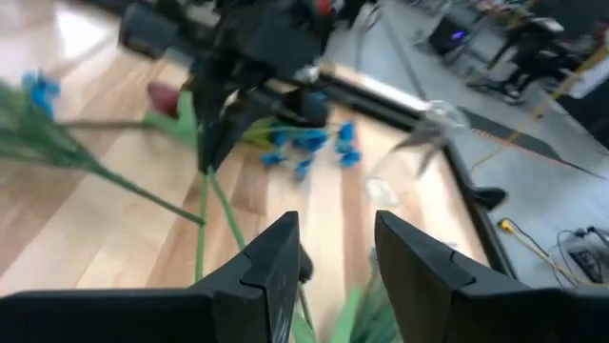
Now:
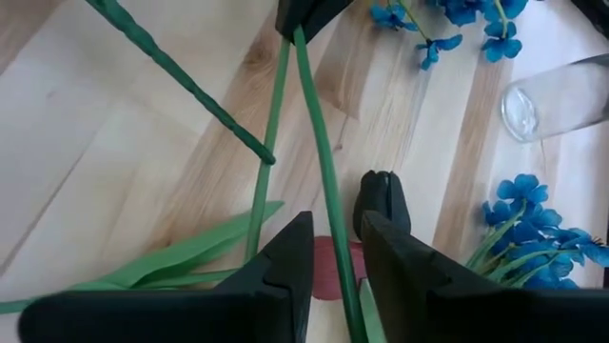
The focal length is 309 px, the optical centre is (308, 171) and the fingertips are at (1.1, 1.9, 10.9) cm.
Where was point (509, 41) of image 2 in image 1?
[352, 153]
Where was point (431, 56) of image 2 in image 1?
[303, 171]
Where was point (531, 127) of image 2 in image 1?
[393, 197]
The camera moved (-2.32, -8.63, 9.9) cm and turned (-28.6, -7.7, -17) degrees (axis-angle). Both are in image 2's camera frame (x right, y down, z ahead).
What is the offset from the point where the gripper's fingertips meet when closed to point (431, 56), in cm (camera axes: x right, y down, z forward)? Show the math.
Same point in image 1: (303, 171)
Lens distortion: small
Corrected for the turn = (303, 171) rotated by (28.6, 7.7, 17) degrees = (373, 9)
Shift in x = 373 − 431 = -58 px
Pixels from centre = 373 − 308 = 65 px
Depth = (focal length × move right − pixels from centre × move ahead) / shift = (309 × (-2.32) − 65 × 9.9) / (-58) = (-716.88 − 643.5) / (-58) = -1360.38 / (-58) = 23.5 cm
Right of the camera = (x − centre x) × depth / focal length = (431 − 308) × 23.5 / 309 = 9.4 cm
Down from the camera = (y − centre y) × depth / focal length = (56 − 171) × 23.5 / 309 = -8.7 cm
Offset = (right, down, depth) − fingertips = (9.4, -8.7, 23.5) − (1.1, 1.9, 10.9) = (8.3, -10.6, 12.6) cm
Between the fingers? no
